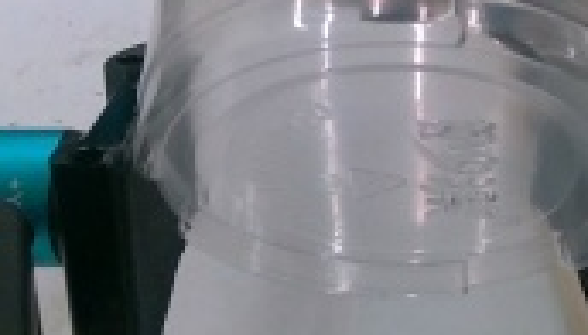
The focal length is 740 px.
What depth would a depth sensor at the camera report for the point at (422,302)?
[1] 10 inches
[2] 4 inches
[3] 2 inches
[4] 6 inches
[1]
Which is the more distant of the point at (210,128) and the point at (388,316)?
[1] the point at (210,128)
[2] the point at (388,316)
[2]
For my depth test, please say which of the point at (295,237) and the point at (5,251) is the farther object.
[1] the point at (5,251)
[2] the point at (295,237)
[2]
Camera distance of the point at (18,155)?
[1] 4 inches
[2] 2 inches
[1]
